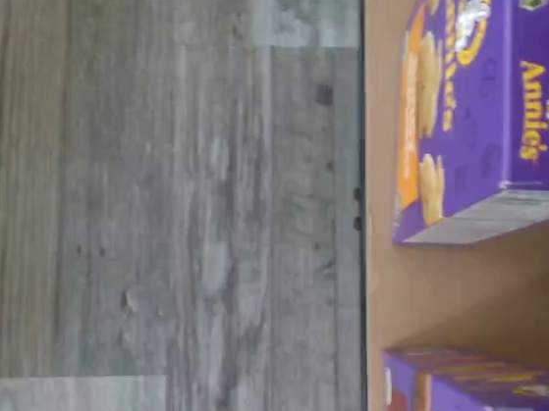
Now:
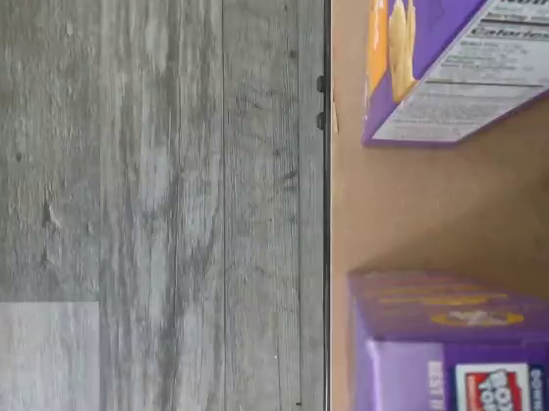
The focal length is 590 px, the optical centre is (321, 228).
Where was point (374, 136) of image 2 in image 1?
[404, 240]
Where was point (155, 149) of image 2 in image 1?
[216, 244]
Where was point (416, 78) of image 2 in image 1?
[445, 217]
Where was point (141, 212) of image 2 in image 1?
[203, 297]
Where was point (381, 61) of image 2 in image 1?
[412, 189]
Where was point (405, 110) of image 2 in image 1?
[433, 230]
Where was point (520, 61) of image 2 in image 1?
[519, 211]
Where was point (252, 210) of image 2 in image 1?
[296, 295]
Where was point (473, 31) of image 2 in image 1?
[488, 202]
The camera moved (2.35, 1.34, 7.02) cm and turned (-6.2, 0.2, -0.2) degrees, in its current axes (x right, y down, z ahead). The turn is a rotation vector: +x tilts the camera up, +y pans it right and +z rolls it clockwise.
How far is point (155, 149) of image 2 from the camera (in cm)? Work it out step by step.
Same point in image 1: (216, 244)
Lens distortion: small
With the camera's turn undone = (216, 244) rotated by (6.2, -0.2, 0.2) degrees = (214, 180)
Disparity in x = 214 - 155 = 59 px
Pixels from centre = 214 - 321 = -107 px
Depth = (focal length · move right - pixels from centre · move ahead) / disparity = (590 · 2.35 - (-107) · 7.02) / 59 = (1386.5 - (-751.14)) / 59 = 2137.64 / 59 = 36.2 cm
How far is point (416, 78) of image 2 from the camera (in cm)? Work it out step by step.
Same point in image 1: (445, 217)
Lens distortion: small
With the camera's turn undone = (445, 217) rotated by (6.2, -0.2, 0.2) degrees = (444, 153)
Disparity in y = 153 - 78 = 75 px
Pixels from centre = 153 - 228 = -75 px
Depth = (focal length · move down - pixels from centre · move ahead) / disparity = (590 · 1.34 - (-75) · 7.02) / 75 = (790.6 - (-526.5)) / 75 = 1317.1 / 75 = 17.6 cm
